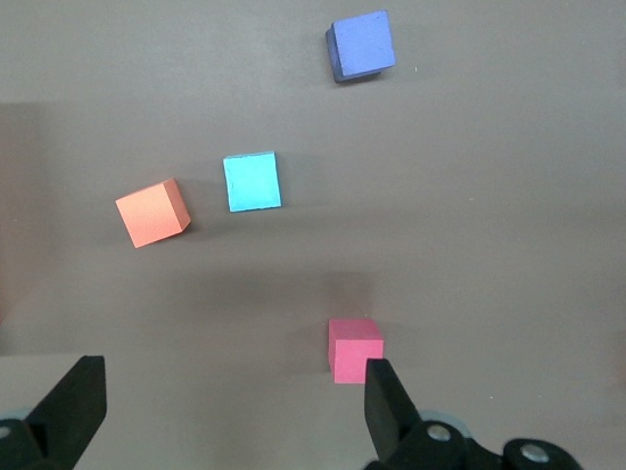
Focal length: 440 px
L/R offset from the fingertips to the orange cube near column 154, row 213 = 12 centimeters to the left
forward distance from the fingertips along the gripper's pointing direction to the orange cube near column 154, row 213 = 34 centimeters
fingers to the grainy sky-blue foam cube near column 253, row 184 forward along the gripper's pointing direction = 34 centimeters
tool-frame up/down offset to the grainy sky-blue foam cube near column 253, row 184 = 5 centimeters up
